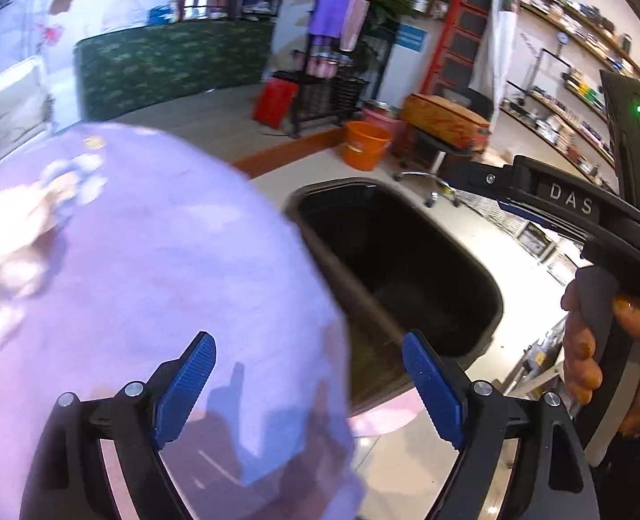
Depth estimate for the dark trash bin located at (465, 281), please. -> 35.0 centimeters
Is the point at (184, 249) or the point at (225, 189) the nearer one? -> The point at (184, 249)
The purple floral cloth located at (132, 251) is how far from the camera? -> 18.2 centimeters
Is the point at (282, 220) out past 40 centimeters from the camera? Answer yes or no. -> No
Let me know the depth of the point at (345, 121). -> 188.5 centimeters
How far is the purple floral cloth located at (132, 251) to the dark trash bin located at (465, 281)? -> 39.9 centimeters
